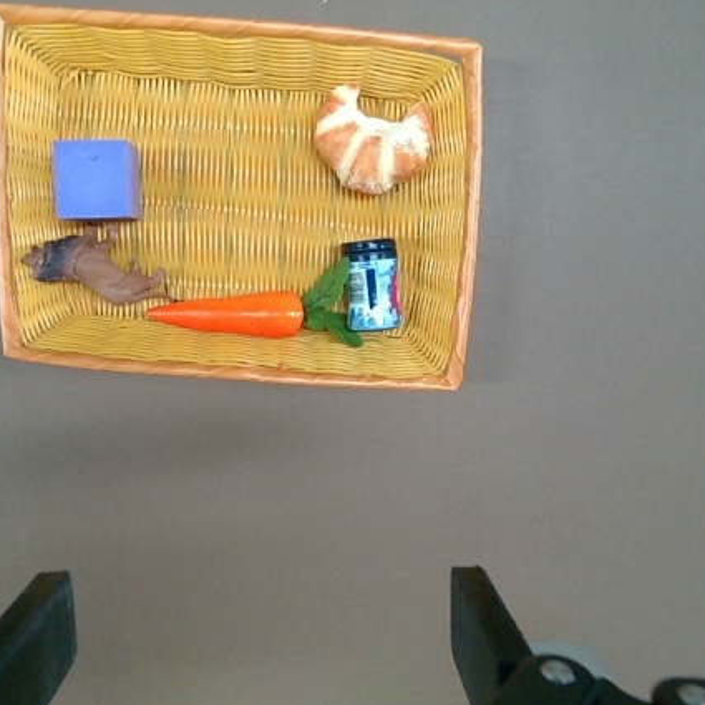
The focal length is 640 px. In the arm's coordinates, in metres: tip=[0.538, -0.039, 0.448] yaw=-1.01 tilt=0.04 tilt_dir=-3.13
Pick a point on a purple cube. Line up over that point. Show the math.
Purple cube: at (95, 171)
Going straight down, the gripper lands at: (300, 340)
Gap right in the picture ≈ -0.165 m
Gap up in the picture ≈ 0.146 m
Picture right, in the arm's axes = (cos(yaw), sin(yaw)) = (cos(-1.01), sin(-1.01)) = (0.532, -0.847)
Picture up, in the arm's axes = (-sin(yaw), cos(yaw)) = (0.847, 0.532)
Move = gap right × picture right + gap up × picture up = -0.165 × (0.532, -0.847) + 0.146 × (0.847, 0.532) = (0.036, 0.217) m
New position = tip + move = (0.538, -0.039) + (0.036, 0.217) = (0.574, 0.178) m
Length of the move = √(0.036² + 0.217²) = 0.220 m
Lined up to begin with (within 0.02 m)? 0.220 ≥ 0.02, so no
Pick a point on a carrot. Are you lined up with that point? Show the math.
Carrot: at (264, 312)
Going straight down, the gripper lands at: (300, 340)
Gap right in the picture ≈ -0.032 m
Gap up in the picture ≈ 0.027 m
Picture right, in the arm's axes = (cos(yaw), sin(yaw)) = (cos(-1.01), sin(-1.01)) = (0.532, -0.847)
Picture up, in the arm's axes = (-sin(yaw), cos(yaw)) = (0.847, 0.532)
Move = gap right × picture right + gap up × picture up = -0.032 × (0.532, -0.847) + 0.027 × (0.847, 0.532) = (0.006, 0.041) m
New position = tip + move = (0.538, -0.039) + (0.006, 0.041) = (0.544, 0.002) m
Length of the move = √(0.006² + 0.041²) = 0.041 m
Lined up (within 0.02 m)? 0.041 ≥ 0.02, so no
